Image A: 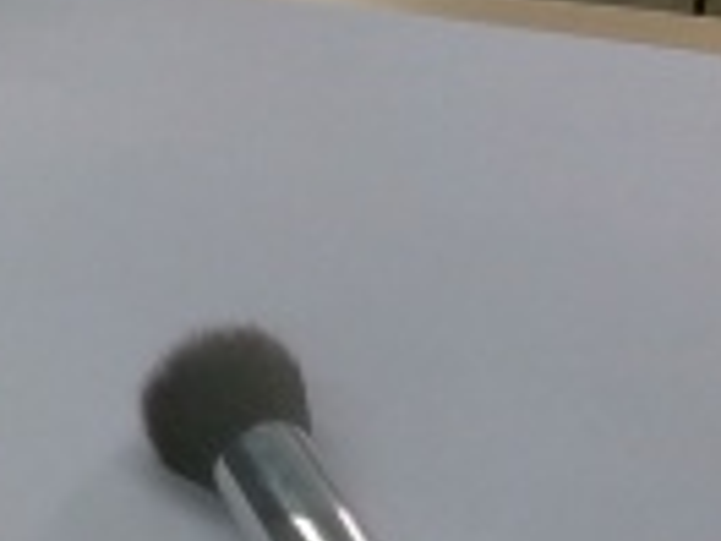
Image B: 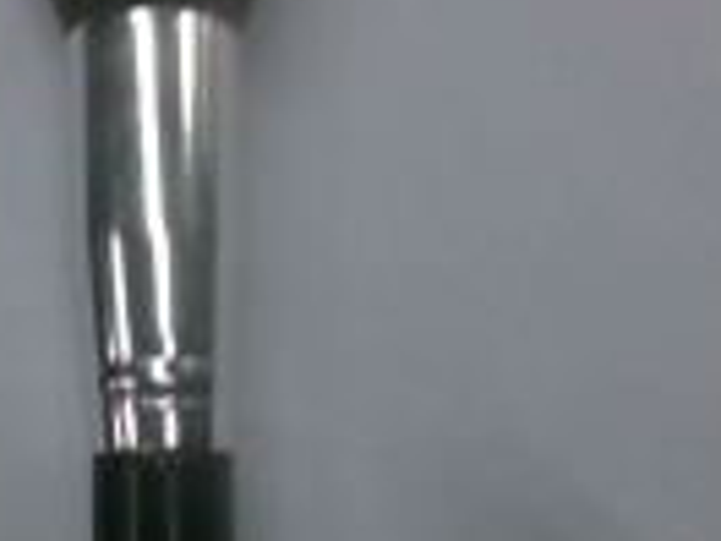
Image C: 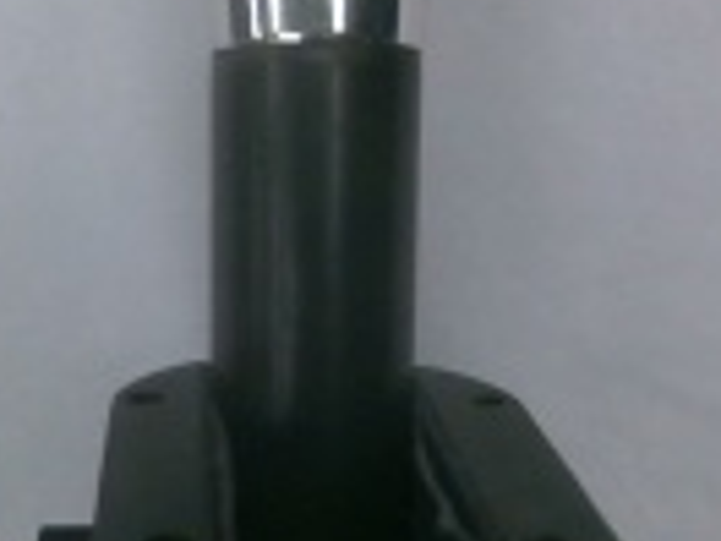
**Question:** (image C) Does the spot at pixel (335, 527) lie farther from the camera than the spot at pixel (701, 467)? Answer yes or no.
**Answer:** No.

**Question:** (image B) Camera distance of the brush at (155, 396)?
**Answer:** Approximately 13.2 centimeters.

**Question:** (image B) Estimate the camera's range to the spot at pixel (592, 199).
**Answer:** About 15.4 centimeters.

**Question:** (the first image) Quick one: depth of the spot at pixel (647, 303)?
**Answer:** The depth is 30.1 centimeters.

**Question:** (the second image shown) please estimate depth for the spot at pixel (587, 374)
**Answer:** That's 15.0 centimeters.

